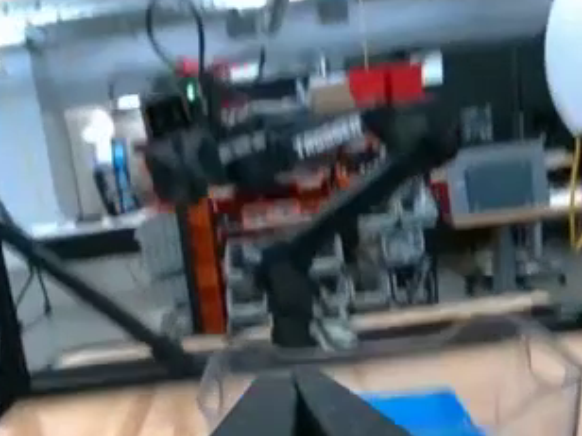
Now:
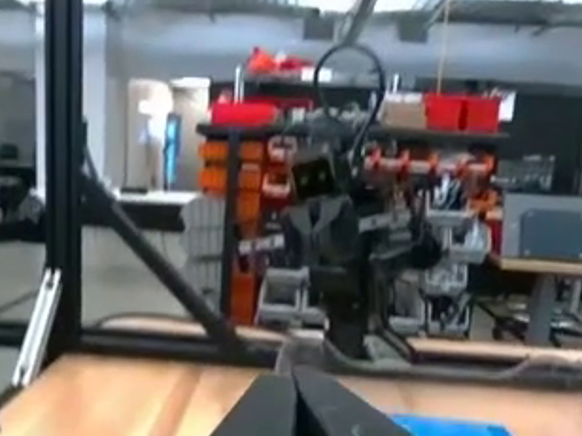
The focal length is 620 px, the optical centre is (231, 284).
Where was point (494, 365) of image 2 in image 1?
[442, 327]
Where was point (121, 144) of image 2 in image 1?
[70, 177]
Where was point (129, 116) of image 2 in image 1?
[73, 147]
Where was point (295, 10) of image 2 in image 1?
[214, 14]
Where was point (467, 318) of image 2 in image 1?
[433, 282]
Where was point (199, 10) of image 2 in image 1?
[120, 31]
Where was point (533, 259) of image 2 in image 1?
[483, 213]
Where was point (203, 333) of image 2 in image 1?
[150, 353]
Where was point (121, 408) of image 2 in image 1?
out of view
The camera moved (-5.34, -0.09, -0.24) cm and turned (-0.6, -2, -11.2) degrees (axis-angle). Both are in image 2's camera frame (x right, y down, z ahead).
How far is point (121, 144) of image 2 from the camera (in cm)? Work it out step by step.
Same point in image 1: (70, 177)
Lens distortion: small
With the camera's turn undone = (70, 177) rotated by (0.6, 2, 11.2) degrees = (117, 144)
Parallax in x = 117 − 121 = -4 px, too small to triangulate
Depth ≈ 483.5 cm
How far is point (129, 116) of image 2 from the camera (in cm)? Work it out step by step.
Same point in image 1: (73, 147)
Lens distortion: small
With the camera's turn undone = (73, 147) rotated by (0.6, 2, 11.2) degrees = (125, 115)
Parallax in x = 125 − 129 = -4 px, too small to triangulate
Depth ≈ 479.3 cm
